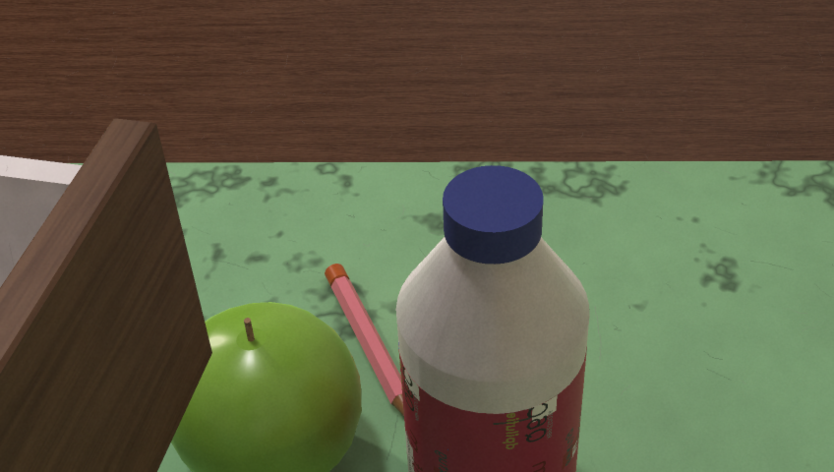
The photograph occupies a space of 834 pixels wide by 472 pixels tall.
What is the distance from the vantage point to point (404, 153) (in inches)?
81.46

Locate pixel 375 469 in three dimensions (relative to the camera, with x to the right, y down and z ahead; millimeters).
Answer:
(-17, 93, 469)

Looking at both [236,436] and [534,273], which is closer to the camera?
[534,273]

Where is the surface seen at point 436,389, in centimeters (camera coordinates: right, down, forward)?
(0.6, 4.9, 37.2)

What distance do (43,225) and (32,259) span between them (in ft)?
0.037

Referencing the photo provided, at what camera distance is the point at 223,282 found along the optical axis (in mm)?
549

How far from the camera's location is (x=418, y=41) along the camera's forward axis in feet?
7.613

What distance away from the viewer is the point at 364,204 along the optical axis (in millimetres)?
585

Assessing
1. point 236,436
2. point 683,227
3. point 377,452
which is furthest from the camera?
point 683,227

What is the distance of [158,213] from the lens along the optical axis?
31.2 centimetres

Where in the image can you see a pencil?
(366,334)

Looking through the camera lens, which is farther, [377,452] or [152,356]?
[377,452]

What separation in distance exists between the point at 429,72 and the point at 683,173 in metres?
1.680

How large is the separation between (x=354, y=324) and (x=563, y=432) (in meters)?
0.148

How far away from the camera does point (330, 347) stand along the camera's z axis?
0.438 m

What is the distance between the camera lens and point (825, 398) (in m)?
0.485

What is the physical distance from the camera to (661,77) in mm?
2203
